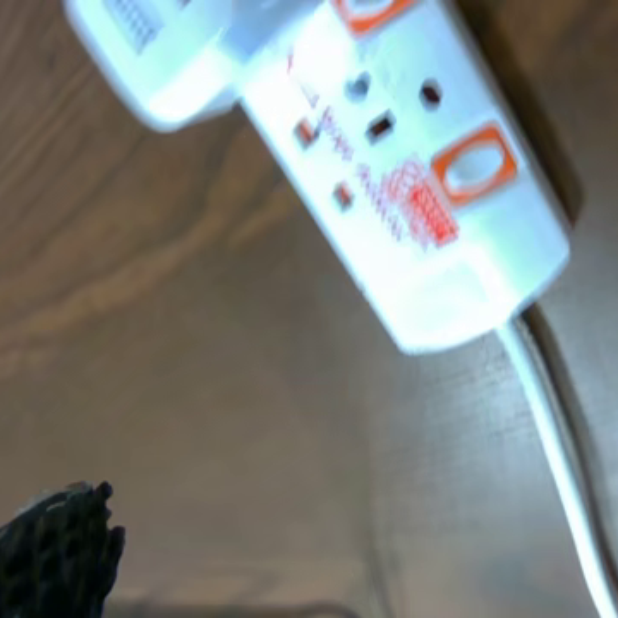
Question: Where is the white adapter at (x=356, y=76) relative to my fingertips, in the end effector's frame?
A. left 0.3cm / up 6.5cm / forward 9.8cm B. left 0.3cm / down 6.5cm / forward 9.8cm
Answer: A. left 0.3cm / up 6.5cm / forward 9.8cm

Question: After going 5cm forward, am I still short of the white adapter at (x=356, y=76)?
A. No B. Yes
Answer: B. Yes

